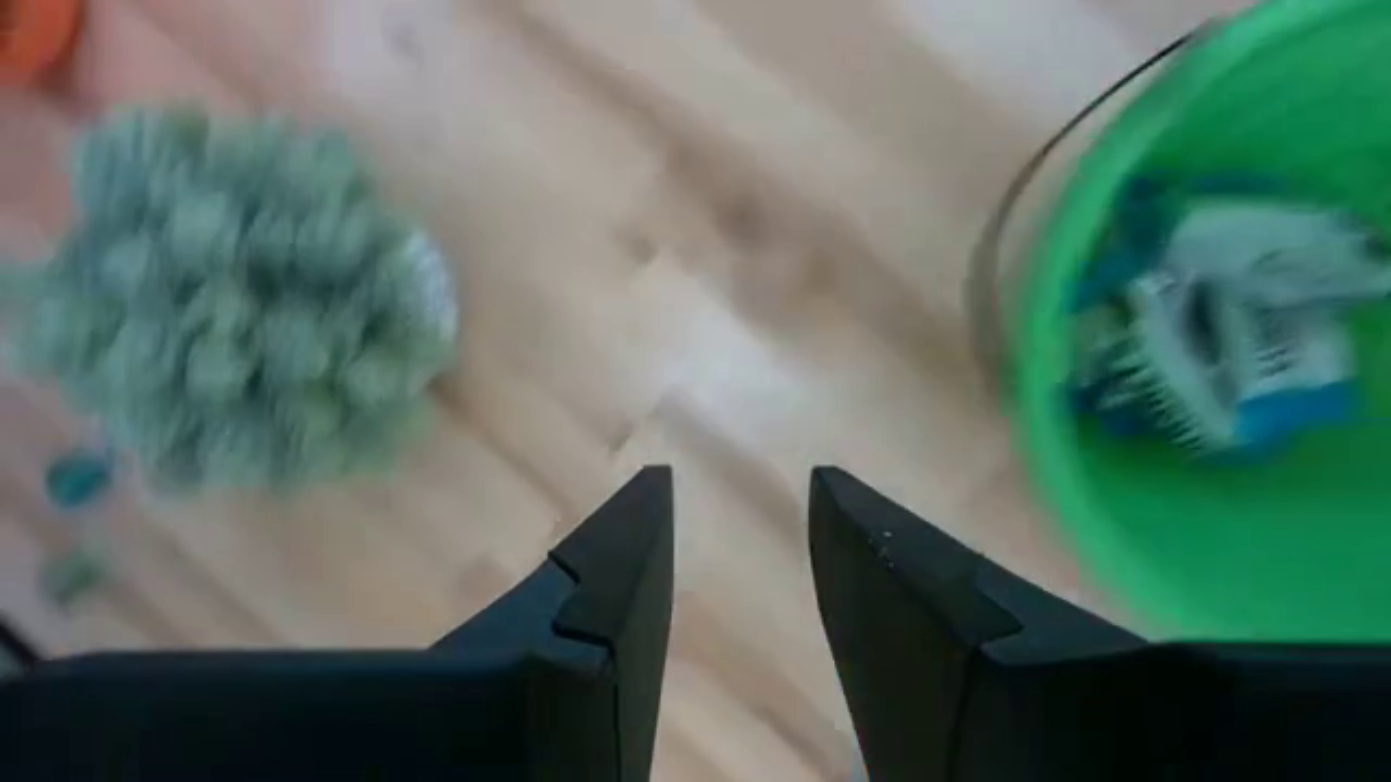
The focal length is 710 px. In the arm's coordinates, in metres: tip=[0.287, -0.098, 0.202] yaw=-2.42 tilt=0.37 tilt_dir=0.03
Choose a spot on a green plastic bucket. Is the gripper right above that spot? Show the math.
Green plastic bucket: pixel (1239, 550)
Spot straight below the gripper: (852, 371)
Error right in the image ≈ 0.119 m
Error up in the image ≈ -0.042 m
Image right, in the arm's axes = (cos(yaw), sin(yaw)) = (cos(-2.42), sin(-2.42)) = (-0.751, -0.661)
Image up, in the arm's axes = (-sin(yaw), cos(yaw)) = (0.661, -0.751)
Move = error right * image right + error up * image up = 0.119 * (-0.751, -0.661) + (-0.042) * (0.661, -0.751) = (-0.117, -0.047) m
Goal = tip + move = (0.287, -0.098) + (-0.117, -0.047) = (0.170, -0.145) m
Length of the move = sqrt((-0.117)^2 + (-0.047)^2) = 0.126 m
Lined up (within 0.02 m)? 0.126 >= 0.02, so no
